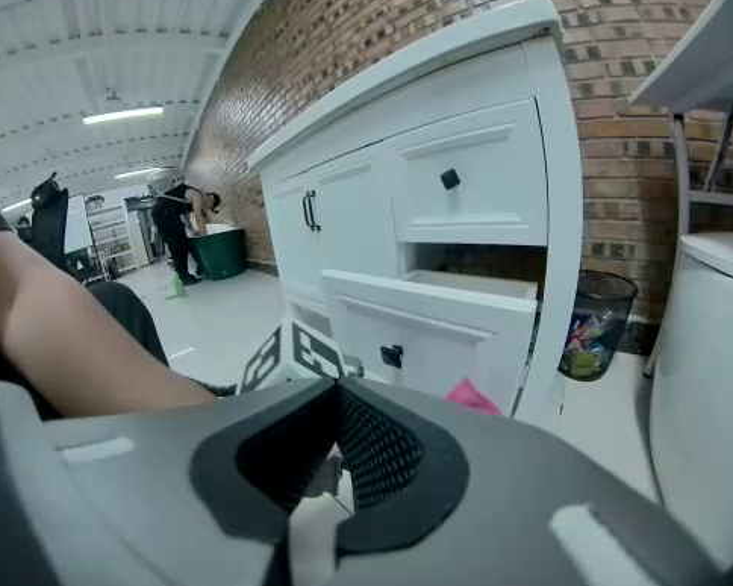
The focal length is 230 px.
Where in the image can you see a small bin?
(592, 323)

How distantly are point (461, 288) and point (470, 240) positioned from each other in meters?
0.110

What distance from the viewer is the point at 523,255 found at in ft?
2.253

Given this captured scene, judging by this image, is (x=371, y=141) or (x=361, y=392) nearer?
(x=361, y=392)

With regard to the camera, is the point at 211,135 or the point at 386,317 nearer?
the point at 386,317

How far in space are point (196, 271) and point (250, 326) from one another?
1709mm

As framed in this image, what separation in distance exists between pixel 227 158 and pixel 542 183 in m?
2.788

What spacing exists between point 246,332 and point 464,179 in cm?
119.3

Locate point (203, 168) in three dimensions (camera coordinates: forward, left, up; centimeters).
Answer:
(269.7, 250.8, 190.4)

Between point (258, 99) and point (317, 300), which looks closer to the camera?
point (317, 300)

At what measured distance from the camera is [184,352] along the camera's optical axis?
3.171 feet

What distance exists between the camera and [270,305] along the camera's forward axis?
4.697 feet

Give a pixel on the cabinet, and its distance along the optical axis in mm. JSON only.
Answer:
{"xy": [458, 215], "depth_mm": 392}

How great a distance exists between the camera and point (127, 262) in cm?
340.3

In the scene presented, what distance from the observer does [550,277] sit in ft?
1.043

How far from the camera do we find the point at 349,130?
0.461 metres

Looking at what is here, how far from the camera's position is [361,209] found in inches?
20.96

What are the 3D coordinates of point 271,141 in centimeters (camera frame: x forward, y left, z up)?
(60.8, 30.1, 49.3)

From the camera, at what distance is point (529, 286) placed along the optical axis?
36.7 centimetres
